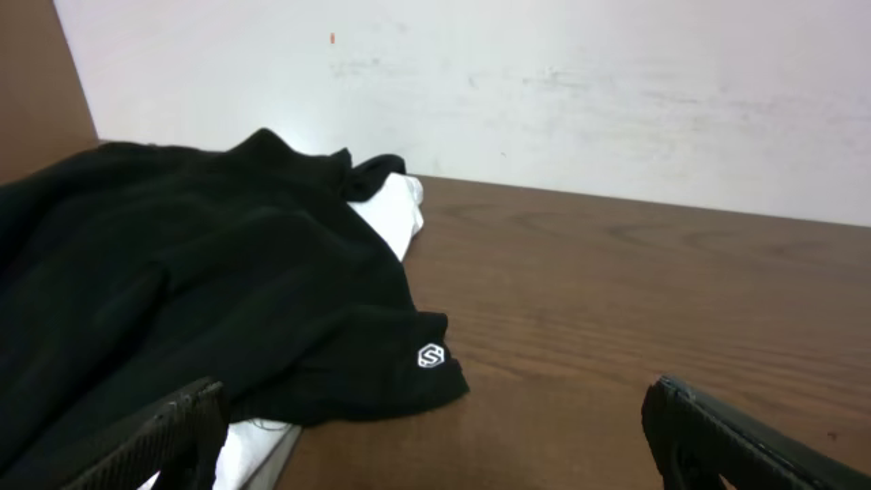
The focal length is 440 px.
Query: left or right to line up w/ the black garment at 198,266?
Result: left
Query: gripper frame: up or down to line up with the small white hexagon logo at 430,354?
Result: down
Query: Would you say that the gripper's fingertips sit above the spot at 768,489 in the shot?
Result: yes
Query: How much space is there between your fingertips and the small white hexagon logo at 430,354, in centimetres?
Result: 21.0 centimetres
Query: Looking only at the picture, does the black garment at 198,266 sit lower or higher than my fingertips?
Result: higher
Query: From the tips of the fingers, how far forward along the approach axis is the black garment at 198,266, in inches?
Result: 7.3 inches
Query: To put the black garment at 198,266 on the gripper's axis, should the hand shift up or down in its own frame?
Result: down
